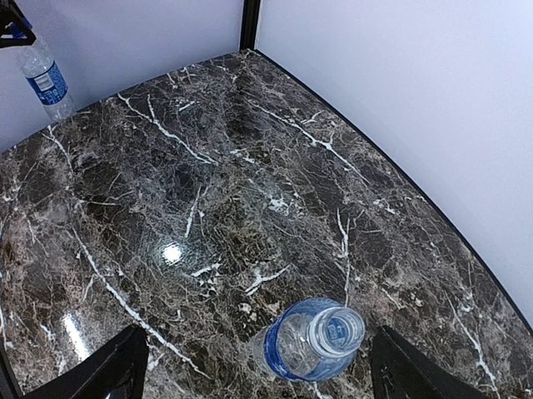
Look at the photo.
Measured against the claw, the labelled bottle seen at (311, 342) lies right.
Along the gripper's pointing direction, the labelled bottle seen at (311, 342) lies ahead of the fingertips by 3.9 centimetres.
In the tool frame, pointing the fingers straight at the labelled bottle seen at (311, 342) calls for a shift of 3.1 centimetres right and 5.4 centimetres down.
